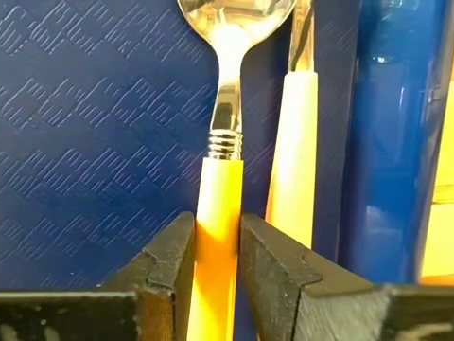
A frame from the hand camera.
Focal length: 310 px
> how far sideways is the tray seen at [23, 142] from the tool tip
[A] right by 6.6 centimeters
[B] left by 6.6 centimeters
[B] left by 6.6 centimeters
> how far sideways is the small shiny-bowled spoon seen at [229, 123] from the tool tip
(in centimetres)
Right by 0.3 centimeters.
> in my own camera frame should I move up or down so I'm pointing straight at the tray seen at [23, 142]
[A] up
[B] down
[A] up
